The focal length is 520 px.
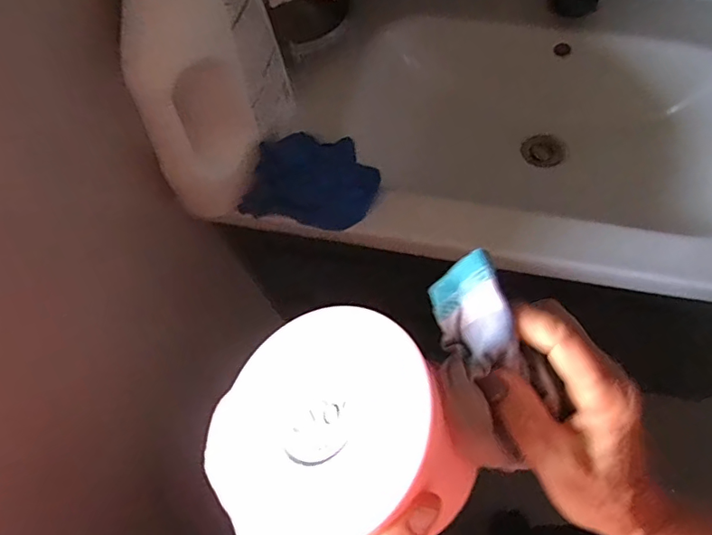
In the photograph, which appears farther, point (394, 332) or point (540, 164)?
point (540, 164)

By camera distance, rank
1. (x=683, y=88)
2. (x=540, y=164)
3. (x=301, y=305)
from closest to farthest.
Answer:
(x=683, y=88) → (x=540, y=164) → (x=301, y=305)

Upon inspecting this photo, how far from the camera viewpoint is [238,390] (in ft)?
0.87

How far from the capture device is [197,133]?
0.51 metres

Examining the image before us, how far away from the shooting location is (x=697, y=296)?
49.8cm

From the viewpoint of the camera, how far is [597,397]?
223 mm

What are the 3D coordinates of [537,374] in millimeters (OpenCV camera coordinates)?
(88, 52, 244)

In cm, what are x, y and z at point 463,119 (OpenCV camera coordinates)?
(16.4, -22.1, 76.6)

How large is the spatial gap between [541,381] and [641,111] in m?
0.56

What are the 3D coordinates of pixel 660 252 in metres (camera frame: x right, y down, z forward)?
(0.316, -0.015, 0.499)

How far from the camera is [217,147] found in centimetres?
53.4

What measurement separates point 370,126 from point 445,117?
11.3 cm

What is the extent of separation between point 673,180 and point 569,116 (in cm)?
16.6

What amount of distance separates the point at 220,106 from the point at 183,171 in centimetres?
7.6

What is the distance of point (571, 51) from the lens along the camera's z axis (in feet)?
2.24

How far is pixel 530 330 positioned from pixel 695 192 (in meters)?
0.52

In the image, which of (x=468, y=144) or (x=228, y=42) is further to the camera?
(x=468, y=144)

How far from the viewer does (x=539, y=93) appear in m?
0.70

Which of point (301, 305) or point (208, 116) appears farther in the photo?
point (301, 305)

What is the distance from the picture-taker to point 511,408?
0.23 m

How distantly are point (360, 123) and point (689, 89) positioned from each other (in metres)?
0.45

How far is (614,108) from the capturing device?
66.3 centimetres

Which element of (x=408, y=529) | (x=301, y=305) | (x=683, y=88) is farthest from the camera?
(x=301, y=305)
